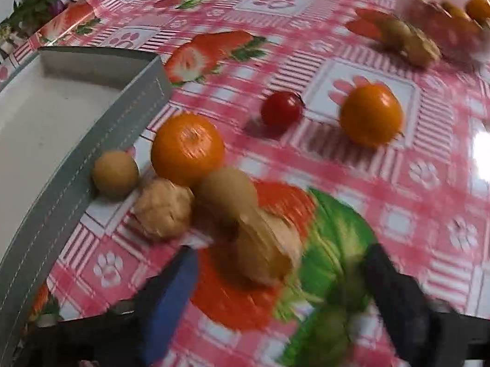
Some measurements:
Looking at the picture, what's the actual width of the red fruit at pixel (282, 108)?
25 mm.
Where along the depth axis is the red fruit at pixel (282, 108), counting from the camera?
152 mm.
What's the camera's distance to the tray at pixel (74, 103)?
190 mm.
